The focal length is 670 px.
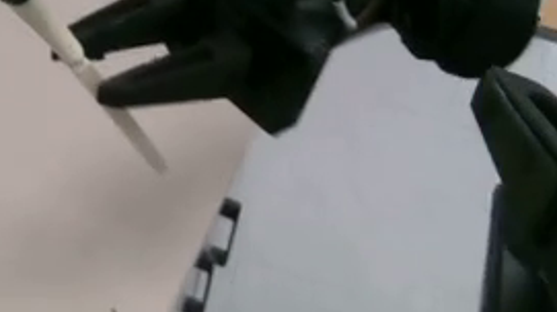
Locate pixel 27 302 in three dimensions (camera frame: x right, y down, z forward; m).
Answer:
(-0.185, 0.109, 0.478)

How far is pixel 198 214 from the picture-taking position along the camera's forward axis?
58.4 centimetres

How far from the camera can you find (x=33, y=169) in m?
0.586

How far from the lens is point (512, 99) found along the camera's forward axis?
12.4cm

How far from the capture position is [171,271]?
1.732 ft

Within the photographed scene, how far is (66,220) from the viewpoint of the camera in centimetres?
54.7

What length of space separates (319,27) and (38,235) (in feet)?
1.020

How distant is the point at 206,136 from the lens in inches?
26.49

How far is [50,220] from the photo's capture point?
543 millimetres

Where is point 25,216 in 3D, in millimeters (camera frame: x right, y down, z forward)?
(-212, 51, 540)

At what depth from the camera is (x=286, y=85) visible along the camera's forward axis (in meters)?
0.348

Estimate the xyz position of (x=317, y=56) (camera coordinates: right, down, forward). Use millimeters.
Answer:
(18, -50, 340)

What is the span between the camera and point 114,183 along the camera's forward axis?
0.592 m
